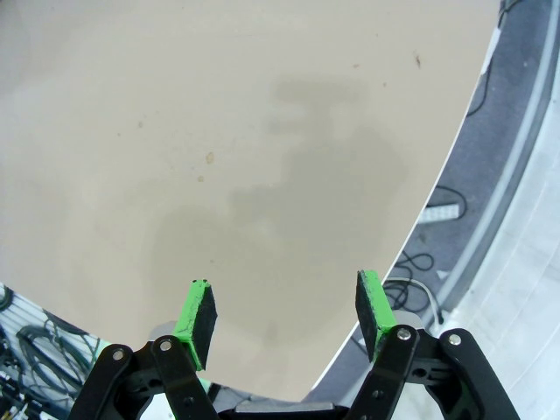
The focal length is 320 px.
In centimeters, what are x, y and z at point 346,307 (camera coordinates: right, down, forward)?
(7.6, 10.6, 35.1)

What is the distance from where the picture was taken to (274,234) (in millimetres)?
319

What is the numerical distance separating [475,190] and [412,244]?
14.98 inches

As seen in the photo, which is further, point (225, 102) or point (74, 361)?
point (74, 361)

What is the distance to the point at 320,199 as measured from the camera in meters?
0.31

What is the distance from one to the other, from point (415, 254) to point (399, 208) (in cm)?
110.7

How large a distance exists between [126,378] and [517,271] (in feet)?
4.64

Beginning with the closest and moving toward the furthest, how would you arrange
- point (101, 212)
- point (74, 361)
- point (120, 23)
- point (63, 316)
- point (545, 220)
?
point (120, 23)
point (101, 212)
point (63, 316)
point (74, 361)
point (545, 220)

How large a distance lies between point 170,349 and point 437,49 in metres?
0.33

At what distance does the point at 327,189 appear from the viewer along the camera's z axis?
30.5cm

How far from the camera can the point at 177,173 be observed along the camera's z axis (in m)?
0.30

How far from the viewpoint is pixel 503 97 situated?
42.48 inches

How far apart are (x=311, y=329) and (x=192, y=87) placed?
0.29 metres

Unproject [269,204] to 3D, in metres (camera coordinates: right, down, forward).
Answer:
(-0.010, -0.011, 0.309)

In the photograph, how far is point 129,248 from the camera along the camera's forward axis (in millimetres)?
322

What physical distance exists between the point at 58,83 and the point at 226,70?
0.19 meters

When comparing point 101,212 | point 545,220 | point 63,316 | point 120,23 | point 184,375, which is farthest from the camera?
point 545,220

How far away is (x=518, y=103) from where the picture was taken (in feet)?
3.56

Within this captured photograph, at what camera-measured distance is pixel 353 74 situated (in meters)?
0.27

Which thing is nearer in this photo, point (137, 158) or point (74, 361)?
point (137, 158)

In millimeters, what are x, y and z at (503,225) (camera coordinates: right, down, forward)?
(1018, 42, 1199)

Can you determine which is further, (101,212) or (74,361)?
(74,361)

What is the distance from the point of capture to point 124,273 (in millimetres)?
332
